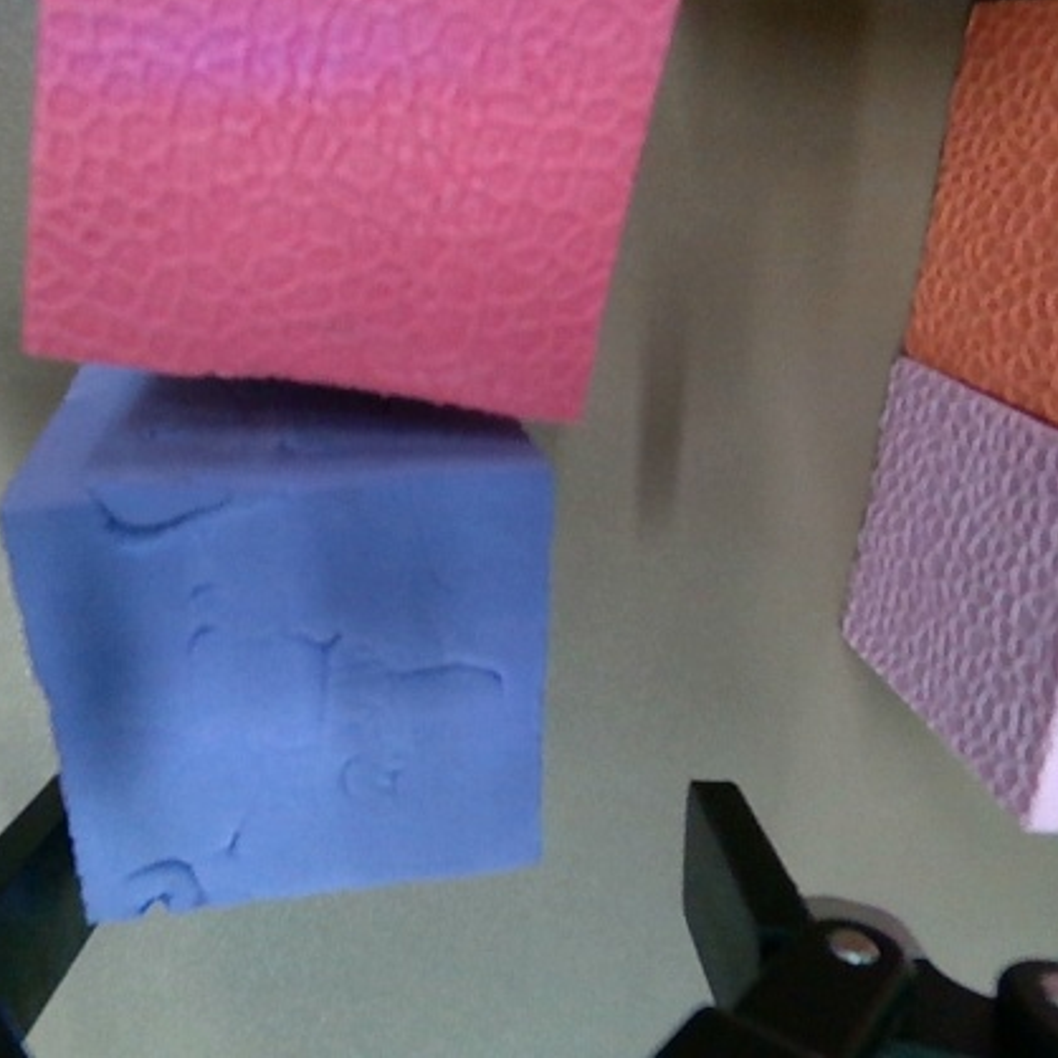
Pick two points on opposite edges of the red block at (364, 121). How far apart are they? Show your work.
Real size: about 5.8 cm
Endpoints: (35, 107), (645, 133)
Apparent size = sqrt((645 - 35)^2 + (133 - 107)^2) = 611 px
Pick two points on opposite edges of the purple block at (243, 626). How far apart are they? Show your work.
Real size: about 5.6 cm
Endpoints: (30, 654), (547, 587)
Apparent size = sqrt((547 - 30)^2 + (654 - 587)^2) = 521 px
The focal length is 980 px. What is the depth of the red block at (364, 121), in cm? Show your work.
Distance = focal length * real size / apparent size = 980 * 5.8 / 611 = 9.3 cm
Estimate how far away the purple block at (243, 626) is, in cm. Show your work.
Distance = focal length * real size / apparent size = 980 * 5.6 / 521 = 10.5 cm
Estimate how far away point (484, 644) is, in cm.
11.2
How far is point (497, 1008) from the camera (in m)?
0.224
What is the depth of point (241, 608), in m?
0.106
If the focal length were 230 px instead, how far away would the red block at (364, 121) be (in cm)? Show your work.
Distance = focal length * real size / apparent size = 230 * 5.8 / 611 = 2.2 cm
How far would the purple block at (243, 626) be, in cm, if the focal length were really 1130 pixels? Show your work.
Distance = focal length * real size / apparent size = 1130 * 5.6 / 521 = 12.1 cm
